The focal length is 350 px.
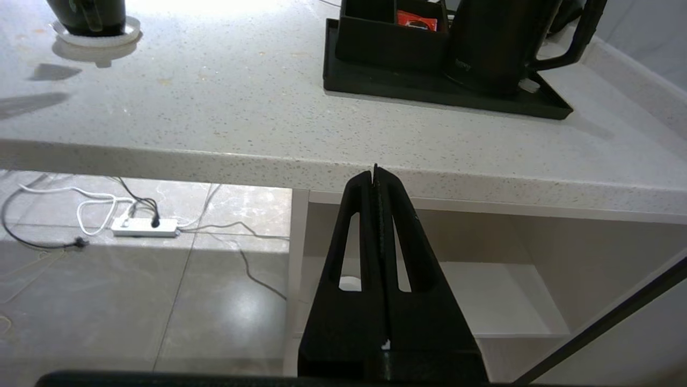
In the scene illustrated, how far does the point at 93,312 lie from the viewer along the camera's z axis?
104.4 centimetres

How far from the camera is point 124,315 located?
104.9 cm

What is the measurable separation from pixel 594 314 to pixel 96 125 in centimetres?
82.4

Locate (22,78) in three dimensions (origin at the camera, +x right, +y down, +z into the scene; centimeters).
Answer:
(-35.2, -12.4, 37.8)

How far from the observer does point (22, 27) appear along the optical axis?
0.47 m

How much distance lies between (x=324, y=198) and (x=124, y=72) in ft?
0.97

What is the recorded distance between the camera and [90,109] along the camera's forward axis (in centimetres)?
35.3

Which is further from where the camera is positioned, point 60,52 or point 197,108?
point 60,52

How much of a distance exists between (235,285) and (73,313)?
47.2 cm

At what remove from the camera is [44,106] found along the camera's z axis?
0.35m

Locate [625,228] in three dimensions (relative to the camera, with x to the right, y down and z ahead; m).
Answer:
(0.480, 0.063, 0.584)

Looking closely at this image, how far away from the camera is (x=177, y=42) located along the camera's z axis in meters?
0.50

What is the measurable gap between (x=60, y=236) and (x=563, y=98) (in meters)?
1.52

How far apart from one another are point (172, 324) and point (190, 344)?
9.0cm

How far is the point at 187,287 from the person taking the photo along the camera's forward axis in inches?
44.95

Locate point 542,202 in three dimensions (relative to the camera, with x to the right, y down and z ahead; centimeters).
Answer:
(22.9, 1.2, 39.6)

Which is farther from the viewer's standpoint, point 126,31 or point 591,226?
point 591,226

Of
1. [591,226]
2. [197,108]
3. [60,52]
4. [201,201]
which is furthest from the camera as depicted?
[201,201]

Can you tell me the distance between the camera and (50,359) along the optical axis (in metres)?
0.94

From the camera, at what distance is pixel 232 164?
1.082ft

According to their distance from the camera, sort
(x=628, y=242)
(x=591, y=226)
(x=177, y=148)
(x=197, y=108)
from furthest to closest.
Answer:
1. (x=591, y=226)
2. (x=628, y=242)
3. (x=197, y=108)
4. (x=177, y=148)

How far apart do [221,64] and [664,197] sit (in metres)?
0.58
